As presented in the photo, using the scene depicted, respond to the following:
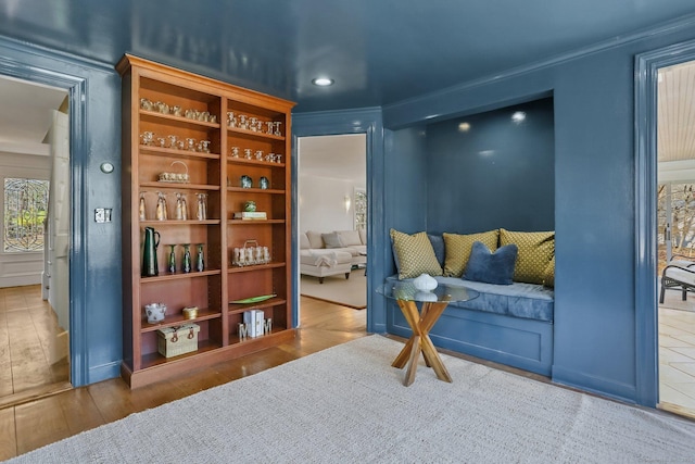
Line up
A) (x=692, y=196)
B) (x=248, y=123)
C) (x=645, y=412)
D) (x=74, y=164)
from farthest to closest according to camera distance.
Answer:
1. (x=692, y=196)
2. (x=248, y=123)
3. (x=74, y=164)
4. (x=645, y=412)

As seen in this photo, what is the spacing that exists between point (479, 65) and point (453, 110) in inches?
20.0

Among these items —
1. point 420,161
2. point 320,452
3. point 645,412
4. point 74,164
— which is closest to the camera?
point 320,452

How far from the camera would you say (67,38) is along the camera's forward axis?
231 cm

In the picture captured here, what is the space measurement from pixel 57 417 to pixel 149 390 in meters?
0.51

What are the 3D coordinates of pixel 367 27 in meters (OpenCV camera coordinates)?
(0.12, -1.21, 2.21)

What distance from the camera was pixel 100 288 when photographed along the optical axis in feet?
8.98

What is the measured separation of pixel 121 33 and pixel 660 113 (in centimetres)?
408

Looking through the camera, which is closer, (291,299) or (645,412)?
(645,412)

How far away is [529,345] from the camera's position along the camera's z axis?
2848 millimetres

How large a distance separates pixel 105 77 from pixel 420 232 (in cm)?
322

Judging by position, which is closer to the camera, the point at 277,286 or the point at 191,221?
the point at 191,221

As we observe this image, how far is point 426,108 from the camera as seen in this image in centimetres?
346

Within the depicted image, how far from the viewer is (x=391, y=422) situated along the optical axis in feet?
6.89

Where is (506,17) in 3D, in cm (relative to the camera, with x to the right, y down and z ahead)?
(90, -121, 211)

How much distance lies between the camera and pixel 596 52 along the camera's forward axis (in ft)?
8.10

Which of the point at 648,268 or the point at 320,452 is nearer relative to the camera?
the point at 320,452

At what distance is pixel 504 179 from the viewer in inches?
152

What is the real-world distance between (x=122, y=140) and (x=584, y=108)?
3311 mm

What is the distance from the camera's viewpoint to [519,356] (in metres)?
2.90

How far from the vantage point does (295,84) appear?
314 cm

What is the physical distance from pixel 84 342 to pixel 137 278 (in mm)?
605

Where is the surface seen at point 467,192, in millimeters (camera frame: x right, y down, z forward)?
(1319, -430, 4105)
